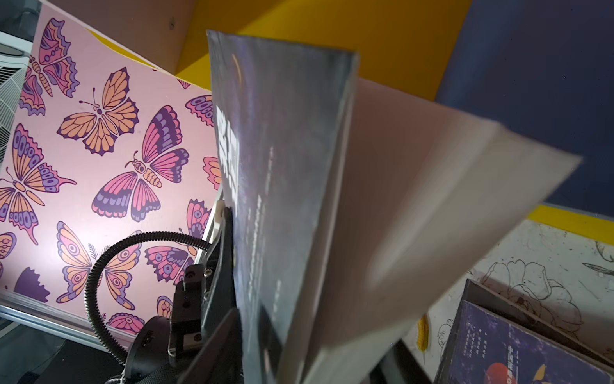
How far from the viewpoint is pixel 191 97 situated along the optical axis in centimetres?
63.3

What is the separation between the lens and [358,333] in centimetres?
7.4

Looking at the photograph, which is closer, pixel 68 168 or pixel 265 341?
pixel 265 341

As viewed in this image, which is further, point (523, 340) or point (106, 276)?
point (106, 276)

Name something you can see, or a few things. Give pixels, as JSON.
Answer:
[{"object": "cover", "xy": [283, 145]}]

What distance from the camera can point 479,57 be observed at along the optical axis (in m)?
0.213

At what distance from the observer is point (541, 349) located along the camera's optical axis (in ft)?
0.678

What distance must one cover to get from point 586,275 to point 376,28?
274 millimetres

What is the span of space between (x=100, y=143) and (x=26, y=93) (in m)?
0.210

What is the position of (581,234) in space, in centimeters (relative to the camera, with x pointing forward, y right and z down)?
(23.4, 23.6, 3.3)

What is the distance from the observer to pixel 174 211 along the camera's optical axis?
67.9 cm

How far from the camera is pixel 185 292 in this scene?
0.227 m

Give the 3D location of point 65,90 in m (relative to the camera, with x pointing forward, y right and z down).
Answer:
(0.623, -0.598, -0.236)

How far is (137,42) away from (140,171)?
570mm

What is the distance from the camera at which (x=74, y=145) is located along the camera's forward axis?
0.646 metres

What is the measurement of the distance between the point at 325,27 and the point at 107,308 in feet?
2.782

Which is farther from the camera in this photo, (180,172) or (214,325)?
(180,172)

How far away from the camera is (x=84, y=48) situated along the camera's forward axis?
608mm
